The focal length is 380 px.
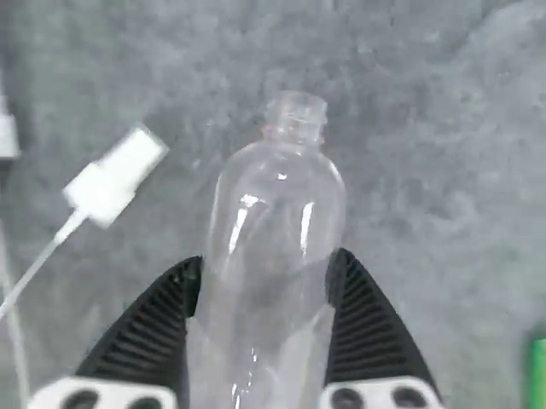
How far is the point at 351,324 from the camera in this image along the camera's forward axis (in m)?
0.100

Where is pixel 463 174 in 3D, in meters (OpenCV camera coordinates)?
(0.100, -0.017, 0.213)

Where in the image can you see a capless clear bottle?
(277, 214)

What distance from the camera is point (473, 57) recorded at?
0.208m

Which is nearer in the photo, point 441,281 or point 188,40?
point 188,40

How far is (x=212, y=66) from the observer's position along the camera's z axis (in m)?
0.177

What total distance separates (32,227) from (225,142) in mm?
92

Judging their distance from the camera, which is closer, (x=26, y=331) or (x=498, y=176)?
(x=26, y=331)

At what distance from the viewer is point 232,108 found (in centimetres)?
18.0

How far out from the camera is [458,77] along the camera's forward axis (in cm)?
20.7

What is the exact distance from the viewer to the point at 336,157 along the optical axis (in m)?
0.194

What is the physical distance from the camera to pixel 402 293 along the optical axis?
0.693 feet

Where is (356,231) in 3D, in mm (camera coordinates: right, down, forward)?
(39, 13, 201)

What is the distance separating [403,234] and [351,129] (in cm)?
6.3

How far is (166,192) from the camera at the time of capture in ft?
0.585

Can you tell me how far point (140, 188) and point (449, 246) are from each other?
165 millimetres

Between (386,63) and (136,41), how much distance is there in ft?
0.393
